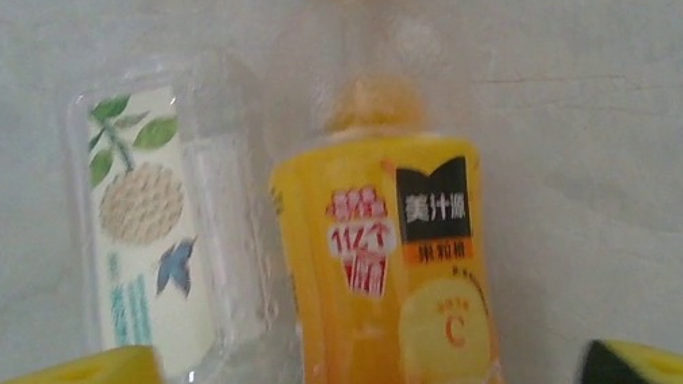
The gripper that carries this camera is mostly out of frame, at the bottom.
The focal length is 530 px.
fingertips—the orange bottle at pixel x=390, y=291 distance?
[A] 2.5 inches [B] 1.4 inches [C] 4.5 inches
Answer: B
